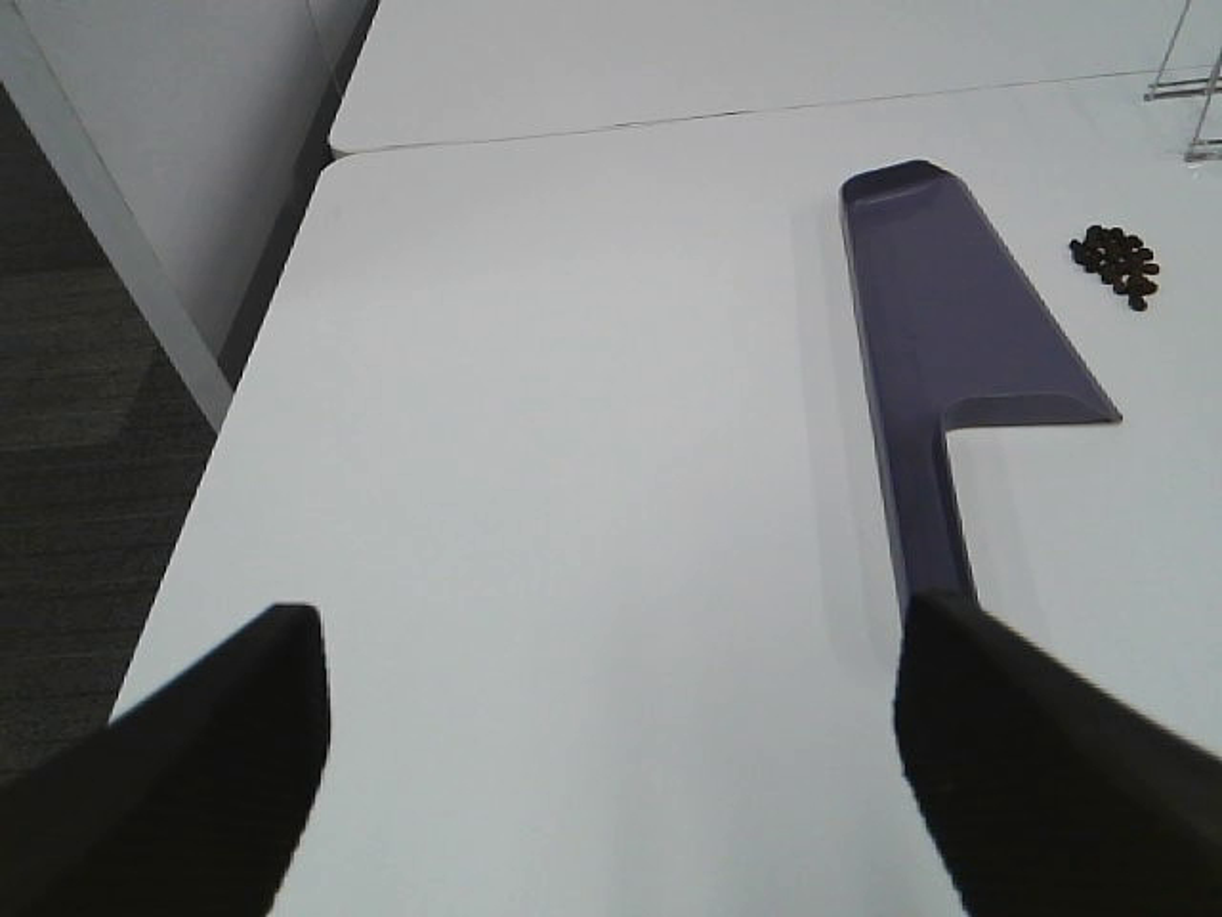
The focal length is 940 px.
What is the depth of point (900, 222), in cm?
56.7
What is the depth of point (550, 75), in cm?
74.7
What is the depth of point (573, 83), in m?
0.737
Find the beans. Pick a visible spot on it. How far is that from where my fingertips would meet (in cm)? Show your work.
Where the fingertips would meet: pixel (606, 664), depth ≈ 12.1 cm
Beans: pixel (1116, 262), depth ≈ 52.7 cm
Forward = object depth - fingertip depth = 52.7 - 12.1 = 40.6 cm
Right of the fingertips ≈ 28.2 cm
Down from the fingertips ≈ -11.7 cm
Total distance = sqrt(forward^2 + right^2 + down^2) = sqrt(40.6^2 + 28.2^2 + (-11.7)^2) = 50.8 cm
